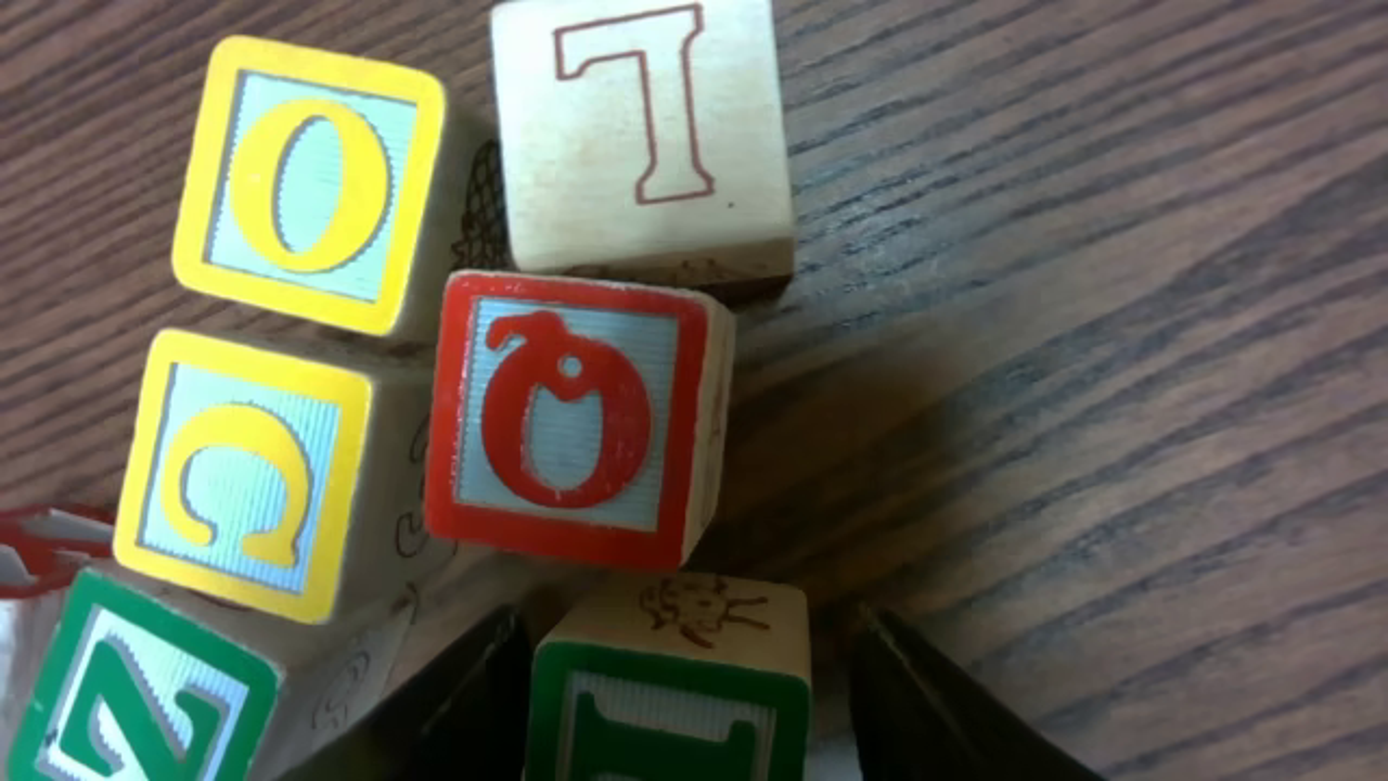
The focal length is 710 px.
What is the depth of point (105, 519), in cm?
11.6
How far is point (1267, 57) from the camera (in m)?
0.09
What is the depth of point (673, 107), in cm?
7.3
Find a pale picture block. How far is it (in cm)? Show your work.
Location: (638, 79)
Endpoints: (504, 153), (781, 127)
Size in the image = sqrt((781 - 504)^2 + (153 - 127)^2) = 278 px
Actual size: about 2.9 cm
Depth = focal length * actual size / size in the image = 710 * 2.9 / 278 = 7.4 cm
